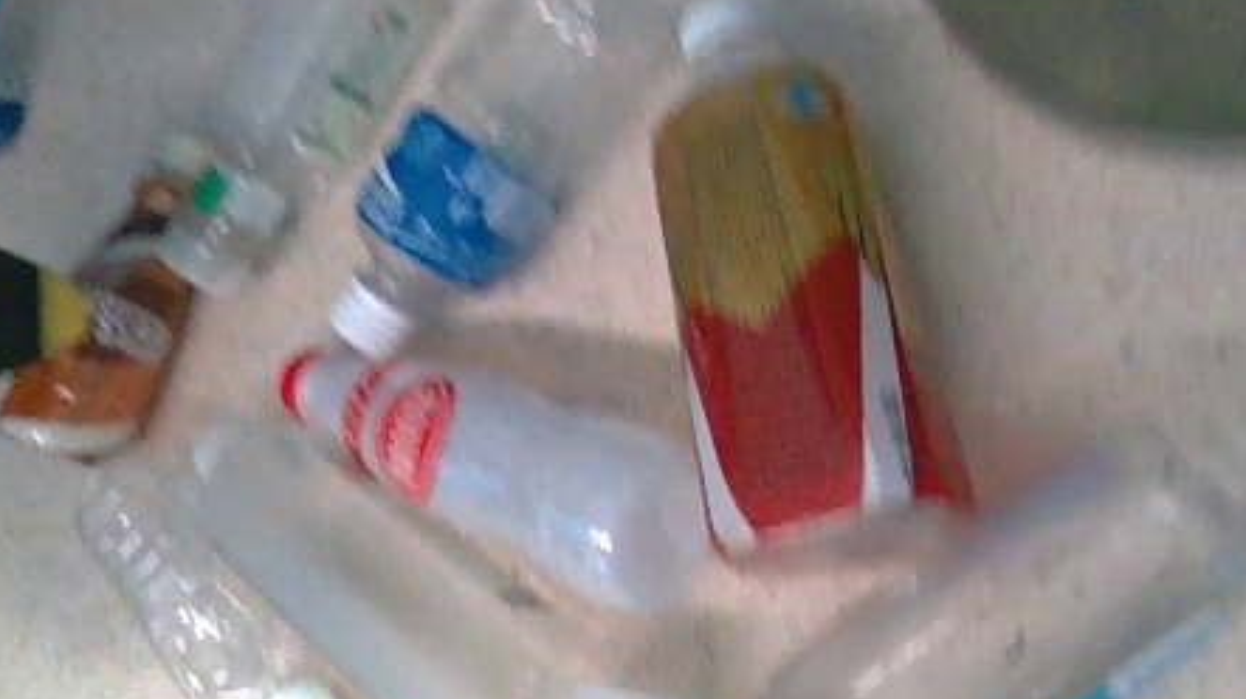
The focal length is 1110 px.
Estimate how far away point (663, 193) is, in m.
0.34
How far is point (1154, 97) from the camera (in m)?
0.28
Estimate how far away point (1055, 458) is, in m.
0.31
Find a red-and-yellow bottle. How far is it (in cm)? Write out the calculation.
Pixel: (796, 345)
Endpoints: (675, 287), (893, 239)
Size in the image = √((893 − 675)² + (287 − 239)²) = 223 px
True size ≈ 6.2 cm
Depth = focal length × true size / size in the image = 1110 × 6.2 / 223 = 30.9 cm
